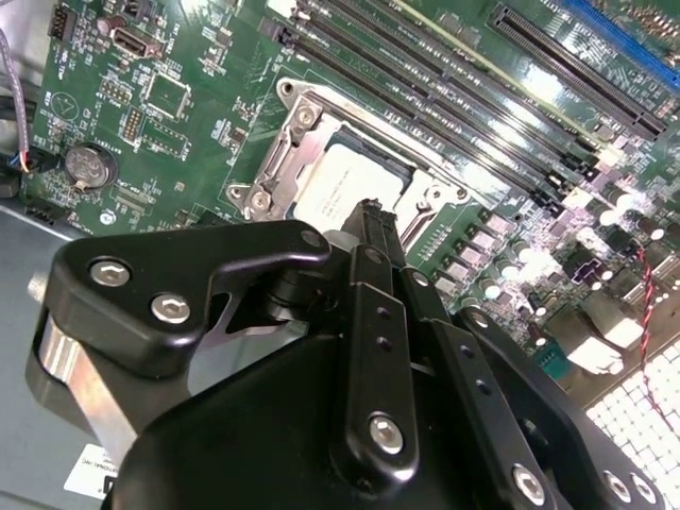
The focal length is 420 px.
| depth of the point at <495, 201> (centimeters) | 20 |
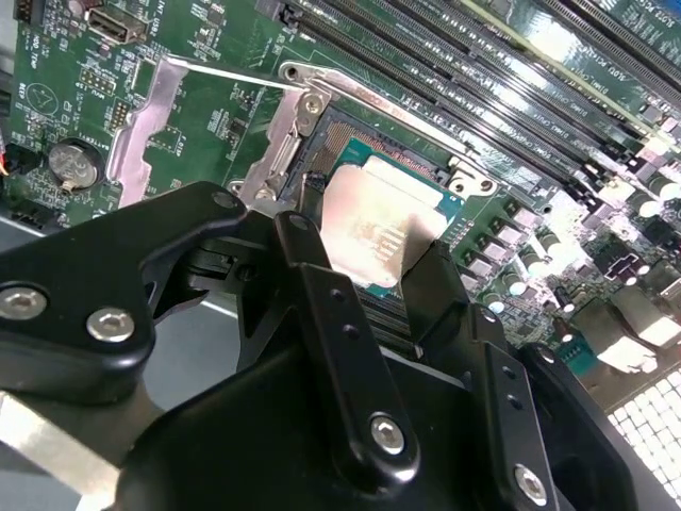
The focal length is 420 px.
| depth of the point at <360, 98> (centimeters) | 16 |
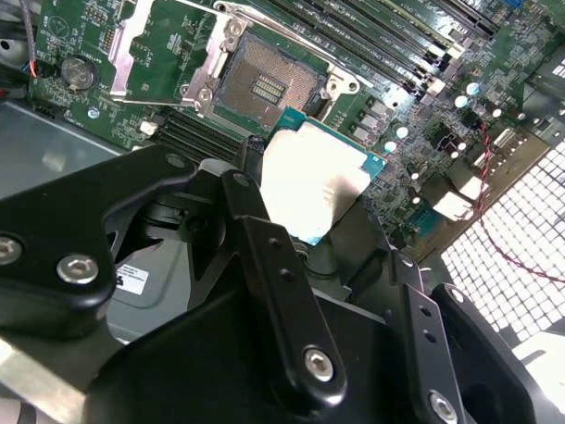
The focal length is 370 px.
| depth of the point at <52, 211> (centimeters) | 7 |
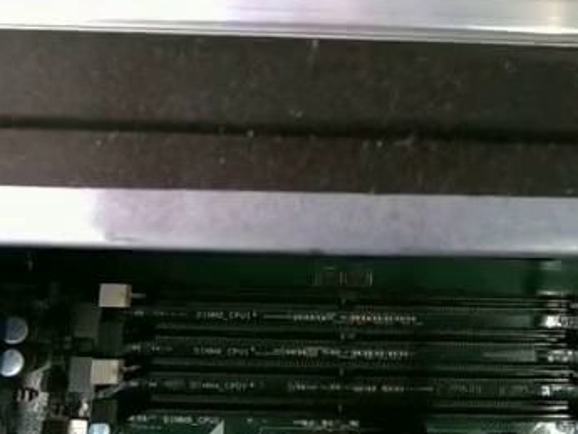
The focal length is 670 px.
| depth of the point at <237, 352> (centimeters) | 20 |
